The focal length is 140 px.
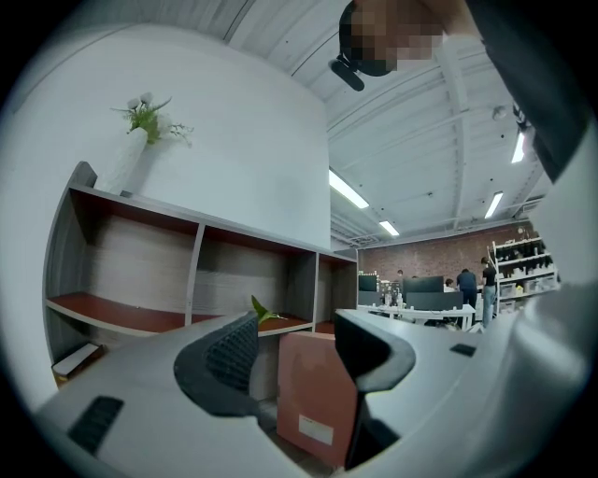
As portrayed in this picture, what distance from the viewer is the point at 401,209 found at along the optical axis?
2.971 metres

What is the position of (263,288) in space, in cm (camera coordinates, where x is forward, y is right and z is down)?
(43.8, -10.9, 15.5)

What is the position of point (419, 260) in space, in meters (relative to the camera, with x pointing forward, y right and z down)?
(3.725, 3.946, 0.608)

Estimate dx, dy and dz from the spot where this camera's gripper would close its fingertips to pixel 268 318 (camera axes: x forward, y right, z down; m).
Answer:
(0.258, -0.091, 0.168)

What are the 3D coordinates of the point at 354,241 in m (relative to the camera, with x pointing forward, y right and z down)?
(4.970, 2.099, 0.000)

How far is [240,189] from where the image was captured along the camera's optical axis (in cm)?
44.5

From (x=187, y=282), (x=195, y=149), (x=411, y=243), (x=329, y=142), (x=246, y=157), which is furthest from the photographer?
(x=411, y=243)

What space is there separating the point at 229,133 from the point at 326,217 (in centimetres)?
59.1

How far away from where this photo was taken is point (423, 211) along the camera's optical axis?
282.3cm

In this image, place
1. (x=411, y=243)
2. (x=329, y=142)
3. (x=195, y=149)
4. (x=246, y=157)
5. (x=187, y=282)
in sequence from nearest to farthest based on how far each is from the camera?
(x=187, y=282) < (x=195, y=149) < (x=246, y=157) < (x=329, y=142) < (x=411, y=243)

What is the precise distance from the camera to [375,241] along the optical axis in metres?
4.799

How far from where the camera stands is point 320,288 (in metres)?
0.600

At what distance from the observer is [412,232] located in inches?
155.67

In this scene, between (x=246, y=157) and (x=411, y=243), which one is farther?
(x=411, y=243)

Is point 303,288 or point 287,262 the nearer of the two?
point 303,288

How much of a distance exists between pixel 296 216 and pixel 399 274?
502.9 cm

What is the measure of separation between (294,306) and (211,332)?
1.309 feet

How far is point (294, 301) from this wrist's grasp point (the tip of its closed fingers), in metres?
0.358

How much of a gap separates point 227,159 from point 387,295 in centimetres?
266.2

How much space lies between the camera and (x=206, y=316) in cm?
29.5

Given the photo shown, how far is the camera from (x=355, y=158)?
6.151ft

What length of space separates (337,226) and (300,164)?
3.812m

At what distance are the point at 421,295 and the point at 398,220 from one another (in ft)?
8.744

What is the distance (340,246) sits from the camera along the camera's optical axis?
5.028 m

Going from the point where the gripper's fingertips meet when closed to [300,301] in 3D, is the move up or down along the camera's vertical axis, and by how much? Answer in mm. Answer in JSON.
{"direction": "down", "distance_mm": 135}

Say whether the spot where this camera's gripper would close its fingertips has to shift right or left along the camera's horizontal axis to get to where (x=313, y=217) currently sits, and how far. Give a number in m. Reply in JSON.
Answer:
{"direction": "right", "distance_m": 0.067}
